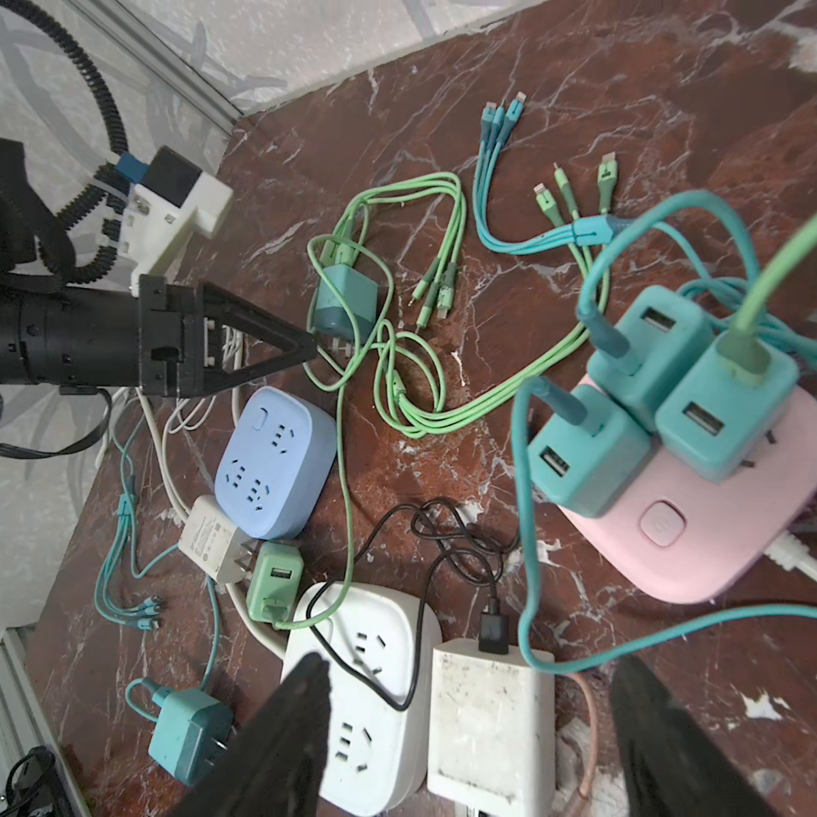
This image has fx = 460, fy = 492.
(1) If the photo were read like a map with north at the top, which of the pink power strip or the teal plug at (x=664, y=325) would be further south?
Solution: The pink power strip
(2) In a sideways sweep starting at the far left edge of the camera view, does the gripper line up with the teal plug before or after its current spot?
Solution: After
(3) To get the pink power strip out of the picture by the longest sideways route, do I slide it right or left?
Solution: Left
(4) If arms enter from the left and right edges of the photo and the nearer arm always does the grasp, should the right arm take the pink power strip?
Solution: Yes
